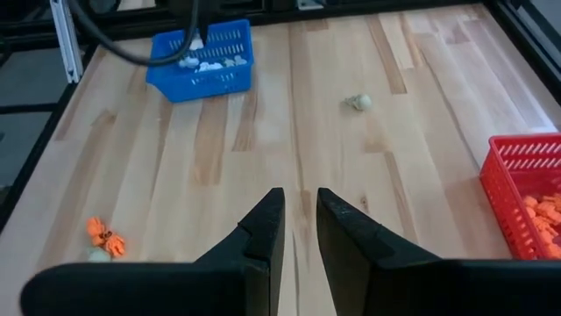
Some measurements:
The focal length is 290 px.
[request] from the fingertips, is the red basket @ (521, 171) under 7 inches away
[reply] no
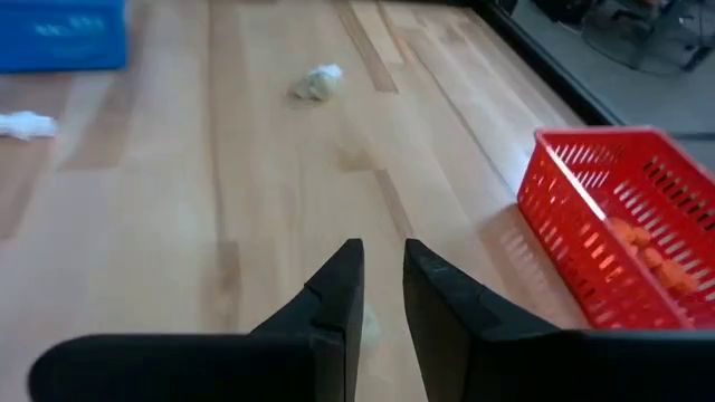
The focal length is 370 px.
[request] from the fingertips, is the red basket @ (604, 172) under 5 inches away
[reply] no
